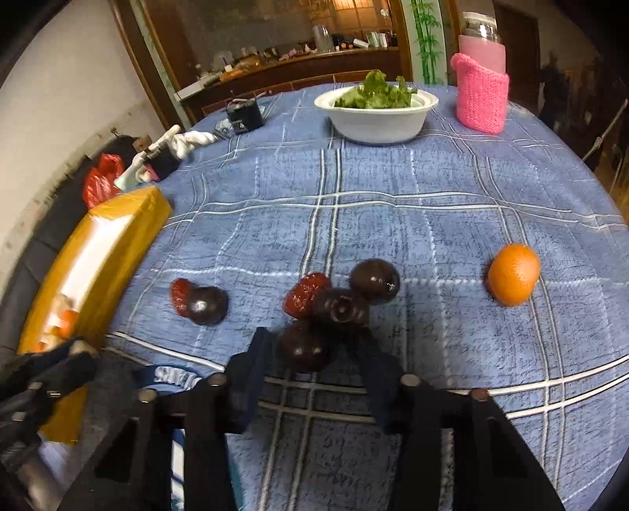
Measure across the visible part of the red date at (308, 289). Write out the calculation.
Real size ~ 3.0 cm
Endpoints: (288, 315), (322, 273)
Size in the image = sqrt((322 - 288)**2 + (315 - 273)**2) = 54 px
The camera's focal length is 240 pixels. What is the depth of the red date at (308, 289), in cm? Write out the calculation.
Distance = focal length * real size / size in the image = 240 * 3.0 / 54 = 13.3 cm
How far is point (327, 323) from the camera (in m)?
0.12
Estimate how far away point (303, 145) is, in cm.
27.3
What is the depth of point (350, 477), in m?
0.08
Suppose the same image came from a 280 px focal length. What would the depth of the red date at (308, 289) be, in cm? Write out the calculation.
Distance = focal length * real size / size in the image = 280 * 3.0 / 54 = 15.6 cm
